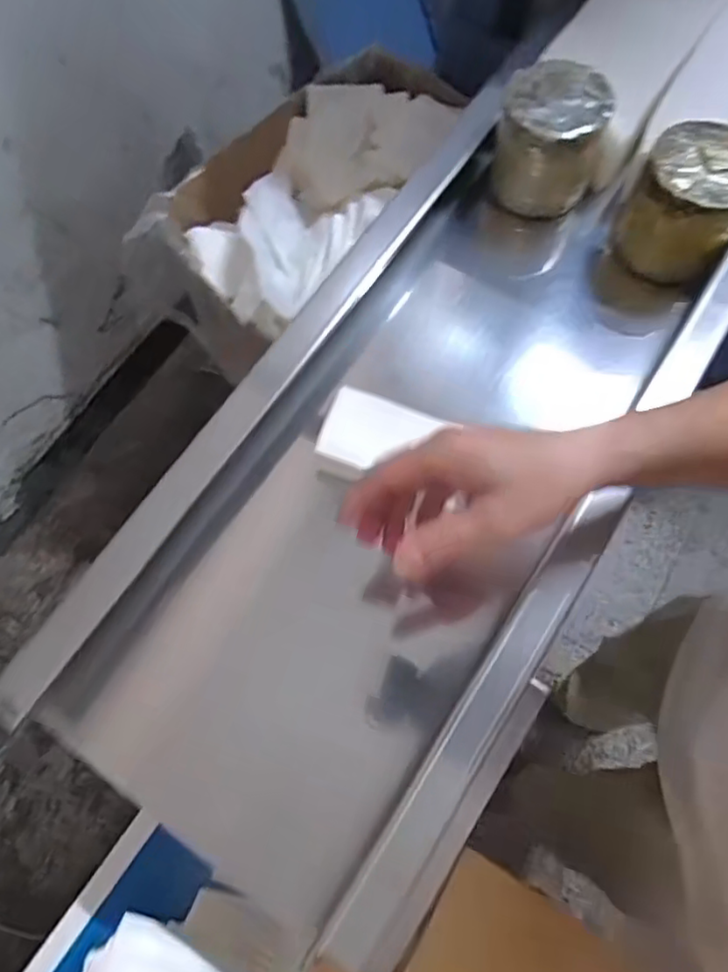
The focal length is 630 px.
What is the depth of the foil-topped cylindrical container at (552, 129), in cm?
57.7
